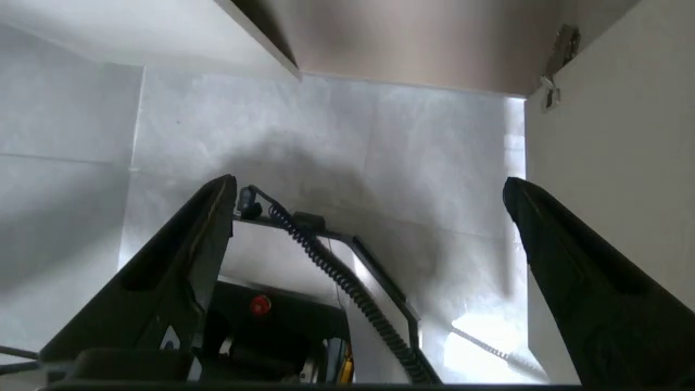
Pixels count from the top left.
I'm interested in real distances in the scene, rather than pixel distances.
Question: For the log: distance between point (312,58) and point (556,39)? A rough figure will do.
Answer: approx. 38 cm

Question: Camera distance of point (439,201)? A rough figure will do.
Answer: approx. 71 cm

Question: From this vantage point, how far off is point (51,246)? A rough figure will do.
Answer: approx. 70 cm

Question: From this vantage point, how far off is point (556,39)? A rough figure will do.
Answer: approx. 52 cm

